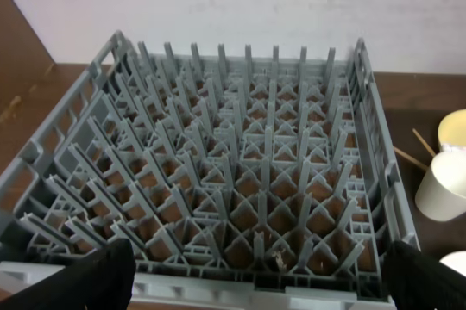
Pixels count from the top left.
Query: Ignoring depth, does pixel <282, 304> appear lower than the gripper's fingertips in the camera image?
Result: Yes
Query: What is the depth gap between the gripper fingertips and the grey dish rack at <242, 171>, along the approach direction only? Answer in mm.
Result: 315 mm
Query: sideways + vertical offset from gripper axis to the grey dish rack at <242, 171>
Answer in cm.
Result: Left 2.9 cm; down 14.6 cm
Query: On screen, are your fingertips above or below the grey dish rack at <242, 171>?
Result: Below
